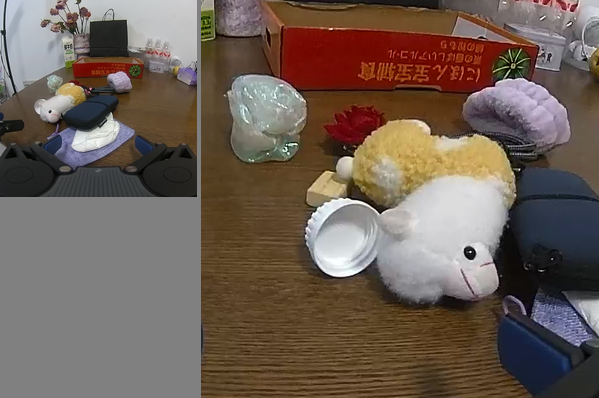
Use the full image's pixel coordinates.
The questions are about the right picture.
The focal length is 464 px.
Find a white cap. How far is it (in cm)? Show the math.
Pixel: (344, 237)
Edge pixels: (336, 277), (346, 198)
Span in the image = sqrt((346 - 336)^2 + (277 - 198)^2) = 80 px
Physical span ≈ 4.2 cm
Distance = focal length * physical span / span in the image = 464 * 4.2 / 80 = 24.4 cm
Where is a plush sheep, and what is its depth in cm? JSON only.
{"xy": [440, 211], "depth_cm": 22.1}
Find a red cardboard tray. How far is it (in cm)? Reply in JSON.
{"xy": [391, 56], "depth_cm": 48.9}
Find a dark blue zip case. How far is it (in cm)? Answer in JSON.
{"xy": [570, 233], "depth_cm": 22.5}
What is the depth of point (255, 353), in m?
0.193
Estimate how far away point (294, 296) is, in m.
0.226
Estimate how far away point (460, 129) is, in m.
0.439
